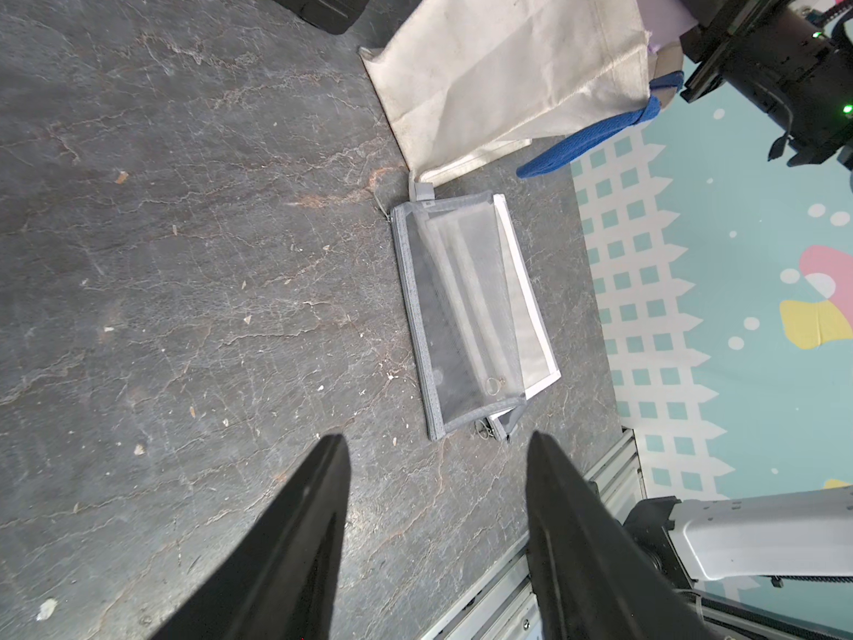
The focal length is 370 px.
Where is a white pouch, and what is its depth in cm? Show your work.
Position in the image: (512, 62)
Opposite edges: (381, 103), (638, 8)
Apparent span = sqrt((638 - 381)**2 + (103 - 8)**2) = 274 px
True span ~ 24.6 cm
Distance from the camera = focal length * true span / apparent span = 370 * 24.6 / 274 = 33.2 cm
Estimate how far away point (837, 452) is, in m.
0.54
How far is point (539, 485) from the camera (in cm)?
8.2
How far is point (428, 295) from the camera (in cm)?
39.6
